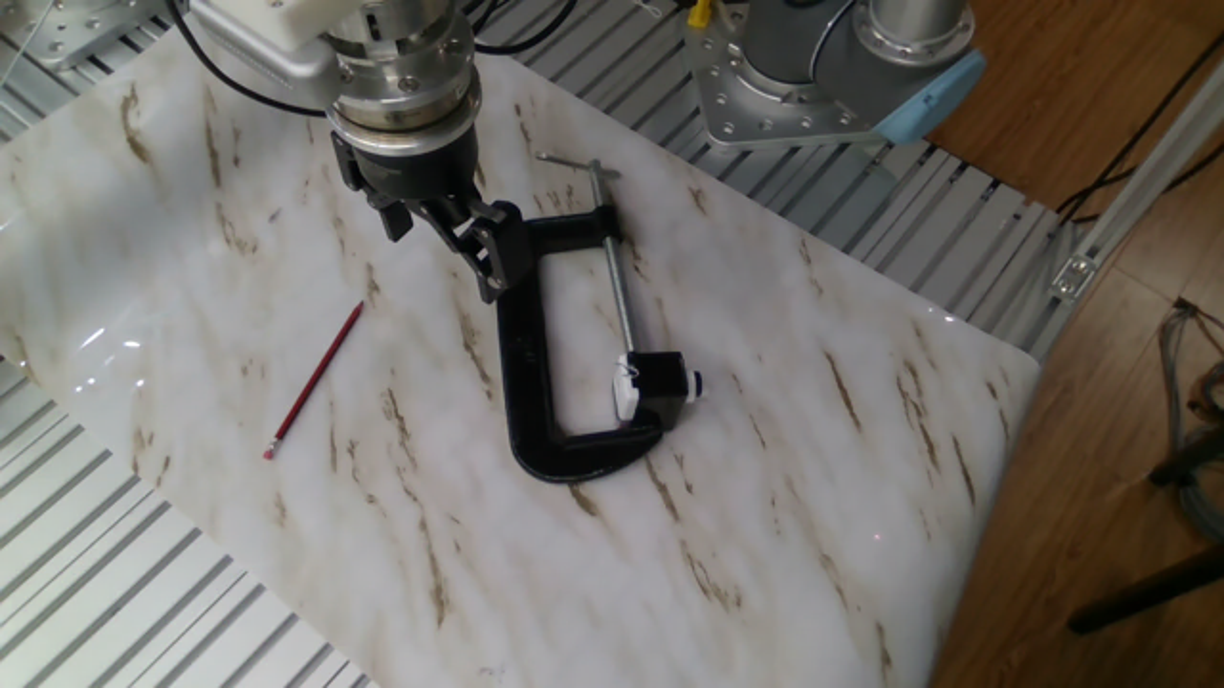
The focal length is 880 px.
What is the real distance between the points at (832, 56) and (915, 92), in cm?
9.6
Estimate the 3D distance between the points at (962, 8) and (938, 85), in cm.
7.8
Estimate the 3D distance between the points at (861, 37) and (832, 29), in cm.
5.5
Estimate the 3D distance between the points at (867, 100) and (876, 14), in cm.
9.5
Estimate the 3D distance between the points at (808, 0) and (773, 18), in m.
0.046
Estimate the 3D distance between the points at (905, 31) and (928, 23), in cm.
2.2
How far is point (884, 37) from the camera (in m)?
0.827
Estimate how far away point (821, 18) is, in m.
0.900
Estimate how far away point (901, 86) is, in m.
0.856
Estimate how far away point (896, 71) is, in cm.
84.2
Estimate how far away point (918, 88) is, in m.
0.852
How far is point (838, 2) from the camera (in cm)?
89.4
